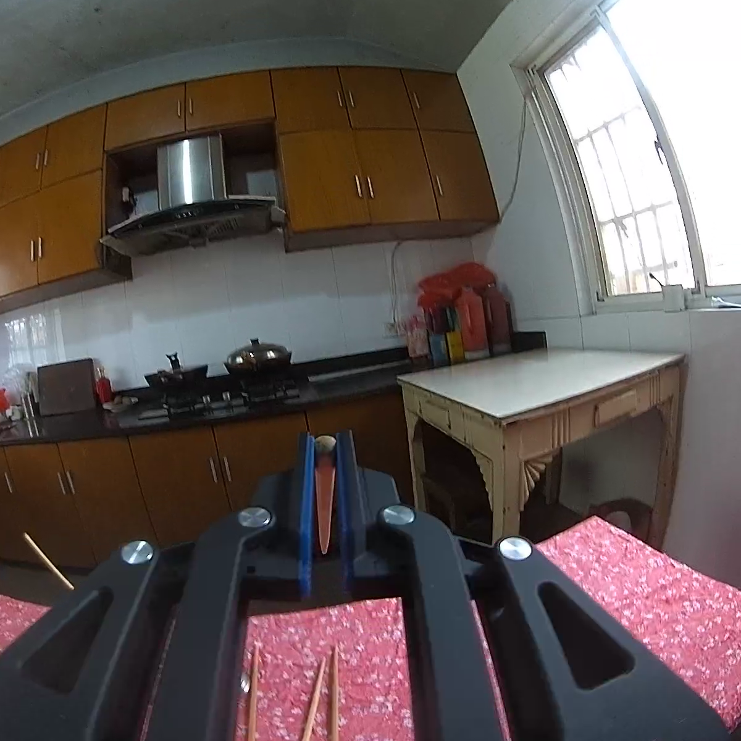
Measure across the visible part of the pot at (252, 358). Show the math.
Actual span ≈ 28.3 cm
Edge pixels: (227, 359), (288, 350)
Apparent span = √((288 − 227)² + (359 − 350)²) = 62 px
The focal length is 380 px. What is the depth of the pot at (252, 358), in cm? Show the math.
Depth = focal length × actual span / apparent span = 380 × 28.3 / 62 = 173.5 cm
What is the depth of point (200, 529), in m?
1.45
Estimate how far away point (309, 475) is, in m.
0.10
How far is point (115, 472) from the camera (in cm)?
138.8
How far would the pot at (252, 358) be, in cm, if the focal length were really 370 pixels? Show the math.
Depth = focal length × actual span / apparent span = 370 × 28.3 / 62 = 168.9 cm
